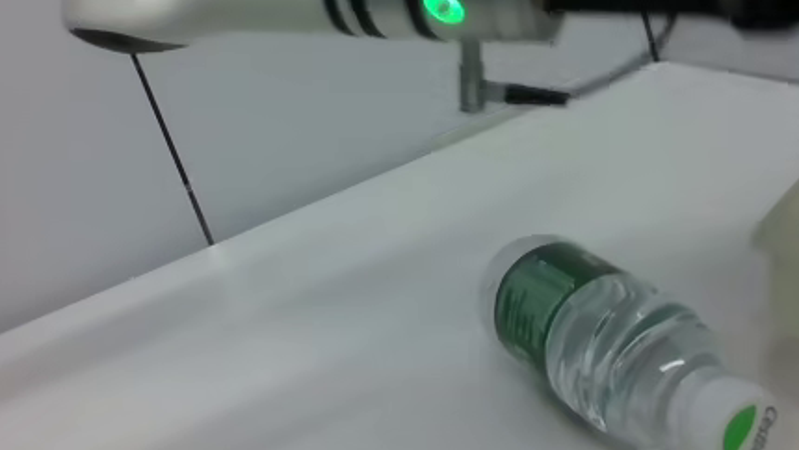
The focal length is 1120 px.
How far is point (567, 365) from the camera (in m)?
0.445
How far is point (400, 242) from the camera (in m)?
0.749
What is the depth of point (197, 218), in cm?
87.7
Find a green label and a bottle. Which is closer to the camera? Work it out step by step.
Green label: at (536, 287), depth: about 47.9 cm
Bottle: at (627, 357), depth: about 42.0 cm
Compare the depths: 42.0 < 47.9
Answer: bottle
